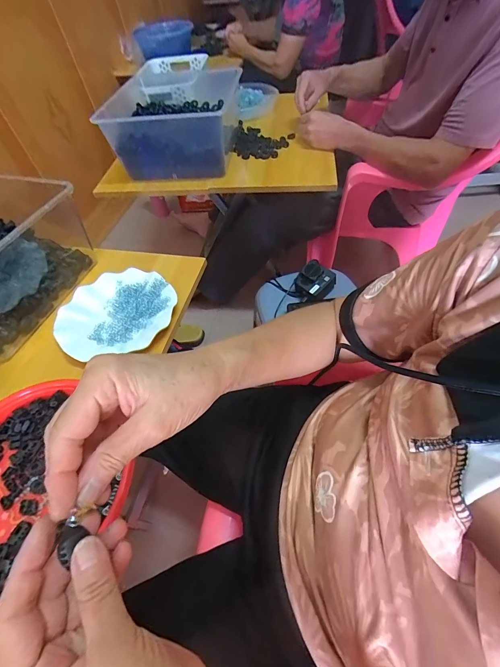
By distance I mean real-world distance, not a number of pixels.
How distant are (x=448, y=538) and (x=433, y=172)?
72.4cm

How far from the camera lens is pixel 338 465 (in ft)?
0.93

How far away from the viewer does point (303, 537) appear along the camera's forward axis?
0.936 feet

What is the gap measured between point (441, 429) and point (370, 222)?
2.585 feet

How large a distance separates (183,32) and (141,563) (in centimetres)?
183.2

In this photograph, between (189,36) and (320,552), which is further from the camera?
(189,36)

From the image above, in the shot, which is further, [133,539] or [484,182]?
[484,182]

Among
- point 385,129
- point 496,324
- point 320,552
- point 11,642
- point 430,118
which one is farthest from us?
point 385,129

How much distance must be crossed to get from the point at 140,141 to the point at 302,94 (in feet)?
1.42

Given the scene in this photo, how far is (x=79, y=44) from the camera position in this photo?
48.93 inches

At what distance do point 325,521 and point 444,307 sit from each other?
0.674 ft

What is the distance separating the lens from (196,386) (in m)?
0.21

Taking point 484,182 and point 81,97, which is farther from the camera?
point 484,182

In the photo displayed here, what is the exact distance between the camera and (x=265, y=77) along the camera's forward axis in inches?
53.36

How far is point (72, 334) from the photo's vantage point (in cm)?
47.0

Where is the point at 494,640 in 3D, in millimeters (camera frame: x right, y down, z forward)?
(121, 152, 152)

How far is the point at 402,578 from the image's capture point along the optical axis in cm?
21.6

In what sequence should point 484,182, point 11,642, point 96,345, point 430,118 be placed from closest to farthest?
1. point 11,642
2. point 96,345
3. point 430,118
4. point 484,182

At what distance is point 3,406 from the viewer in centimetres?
41.1

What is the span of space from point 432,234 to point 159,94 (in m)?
0.88

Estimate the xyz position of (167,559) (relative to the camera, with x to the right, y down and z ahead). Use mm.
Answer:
(-184, 506, 685)

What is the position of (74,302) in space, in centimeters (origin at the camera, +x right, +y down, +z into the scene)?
(-29.1, -5.1, 50.8)

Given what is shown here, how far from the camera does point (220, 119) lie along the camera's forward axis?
62.2 centimetres
